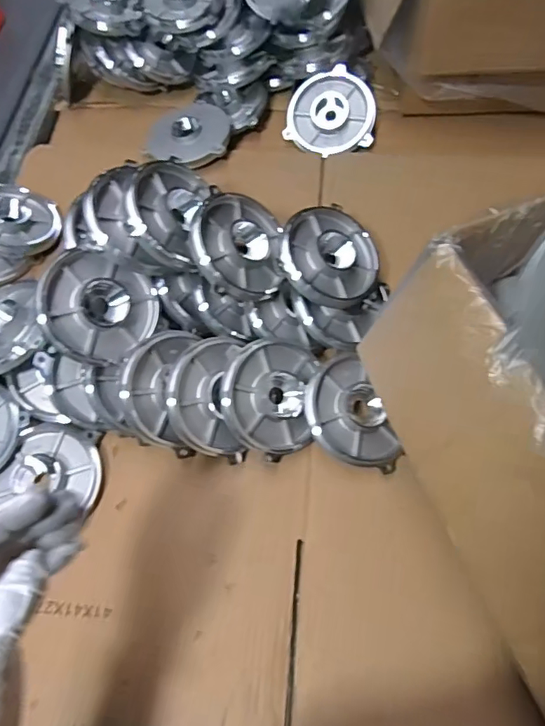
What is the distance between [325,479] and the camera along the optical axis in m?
0.51

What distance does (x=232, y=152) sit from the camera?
2.326 feet

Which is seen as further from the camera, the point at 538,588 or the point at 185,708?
the point at 185,708

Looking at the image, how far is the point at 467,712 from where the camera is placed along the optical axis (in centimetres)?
40.1

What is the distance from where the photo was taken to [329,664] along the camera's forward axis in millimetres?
446

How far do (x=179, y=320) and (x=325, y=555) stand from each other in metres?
0.27

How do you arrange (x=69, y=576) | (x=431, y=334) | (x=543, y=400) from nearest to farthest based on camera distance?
(x=543, y=400) → (x=431, y=334) → (x=69, y=576)

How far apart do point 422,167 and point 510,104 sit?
143mm

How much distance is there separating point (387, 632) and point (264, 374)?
251 mm

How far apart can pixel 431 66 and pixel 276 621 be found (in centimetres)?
64.3

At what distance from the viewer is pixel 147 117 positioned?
30.95 inches

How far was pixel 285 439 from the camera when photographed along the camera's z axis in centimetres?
51.7

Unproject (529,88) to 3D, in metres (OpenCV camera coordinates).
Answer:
(0.334, -0.356, 0.665)

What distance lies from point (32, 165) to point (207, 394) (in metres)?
0.45

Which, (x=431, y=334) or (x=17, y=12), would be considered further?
(x=17, y=12)

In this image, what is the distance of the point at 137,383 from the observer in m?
0.49

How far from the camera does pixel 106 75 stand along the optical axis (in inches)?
29.63

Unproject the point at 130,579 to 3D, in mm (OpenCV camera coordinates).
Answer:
(-130, 197, 482)

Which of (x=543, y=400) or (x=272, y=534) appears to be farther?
(x=272, y=534)

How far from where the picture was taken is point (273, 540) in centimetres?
49.0

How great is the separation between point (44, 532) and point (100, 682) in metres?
0.22

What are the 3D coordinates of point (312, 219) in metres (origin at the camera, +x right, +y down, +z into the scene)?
(0.043, -0.156, 0.561)

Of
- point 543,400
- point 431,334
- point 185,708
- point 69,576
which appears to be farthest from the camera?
point 69,576
